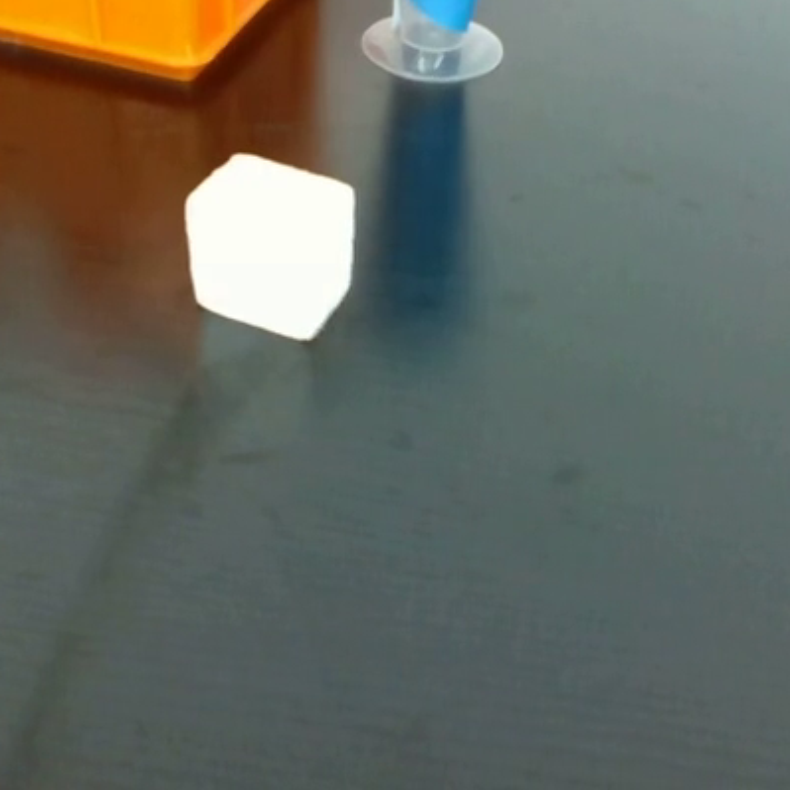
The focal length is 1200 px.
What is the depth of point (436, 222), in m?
0.383
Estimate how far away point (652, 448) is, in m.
0.314
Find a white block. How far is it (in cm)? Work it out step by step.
Pixel: (272, 226)
Opposite edges: (187, 222), (352, 270)
Span in pixels = √((352 - 187)² + (270 - 222)²) = 172 px
Actual span ≈ 4.7 cm
Distance = focal length × actual span / span in pixels = 1200 × 4.7 / 172 = 32.8 cm
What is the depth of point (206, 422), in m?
0.306
